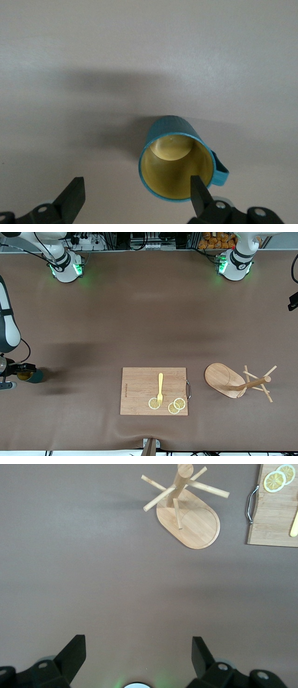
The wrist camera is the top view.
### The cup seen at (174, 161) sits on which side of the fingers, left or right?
Right

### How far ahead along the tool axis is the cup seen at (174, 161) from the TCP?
About 0.115 meters

